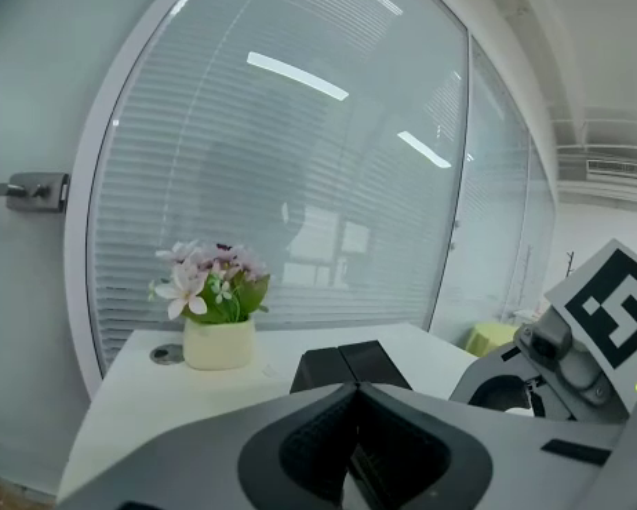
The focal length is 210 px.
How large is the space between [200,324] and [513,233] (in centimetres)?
171.3

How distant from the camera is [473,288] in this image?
34.70 inches

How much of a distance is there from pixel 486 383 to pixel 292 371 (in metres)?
0.30

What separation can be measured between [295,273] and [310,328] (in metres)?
0.16

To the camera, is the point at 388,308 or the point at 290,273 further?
the point at 388,308

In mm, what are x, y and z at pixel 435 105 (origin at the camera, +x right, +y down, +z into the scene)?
(403, -576, 626)

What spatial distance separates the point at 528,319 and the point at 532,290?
2.421 ft

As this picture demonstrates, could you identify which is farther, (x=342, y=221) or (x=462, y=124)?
(x=462, y=124)

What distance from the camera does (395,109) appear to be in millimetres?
563

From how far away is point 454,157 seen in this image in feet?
2.29

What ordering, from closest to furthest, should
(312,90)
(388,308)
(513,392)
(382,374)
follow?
(513,392) → (382,374) → (312,90) → (388,308)

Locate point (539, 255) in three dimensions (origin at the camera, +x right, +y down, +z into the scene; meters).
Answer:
(2.434, -0.077, 1.555)

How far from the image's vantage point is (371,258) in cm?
60.1

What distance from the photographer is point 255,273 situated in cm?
36.6

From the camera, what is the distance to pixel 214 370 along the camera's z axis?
0.980ft

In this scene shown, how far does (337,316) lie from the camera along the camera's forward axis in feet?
1.89

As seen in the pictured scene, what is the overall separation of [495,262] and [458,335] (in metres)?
0.52

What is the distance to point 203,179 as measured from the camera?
41.1 centimetres

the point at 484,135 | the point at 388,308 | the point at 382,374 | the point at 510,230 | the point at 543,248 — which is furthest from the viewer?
the point at 543,248

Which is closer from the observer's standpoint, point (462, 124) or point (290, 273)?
point (290, 273)

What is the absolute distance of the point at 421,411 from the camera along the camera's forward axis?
58mm

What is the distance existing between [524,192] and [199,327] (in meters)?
2.00

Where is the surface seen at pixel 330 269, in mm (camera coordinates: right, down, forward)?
(30, 38, 551)
